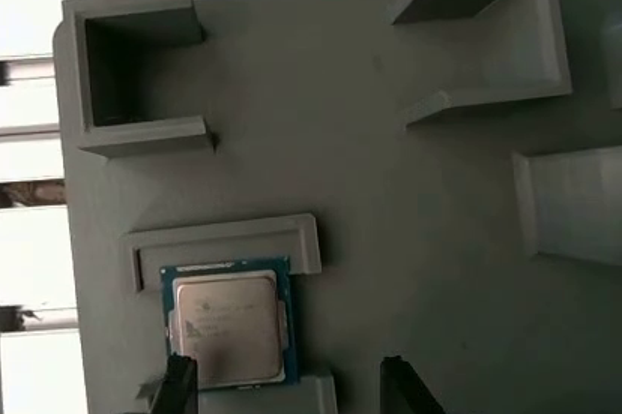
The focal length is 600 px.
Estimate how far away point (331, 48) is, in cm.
18.8
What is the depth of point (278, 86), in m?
0.187
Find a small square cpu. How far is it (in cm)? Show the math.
Pixel: (227, 311)
Edges: (165, 330), (291, 319)
Apparent size = sqrt((291 - 165)^2 + (330 - 319)^2) = 126 px
True size: about 3.6 cm
Depth = focal length * true size / apparent size = 600 * 3.6 / 126 = 17.1 cm
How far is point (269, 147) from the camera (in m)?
0.186
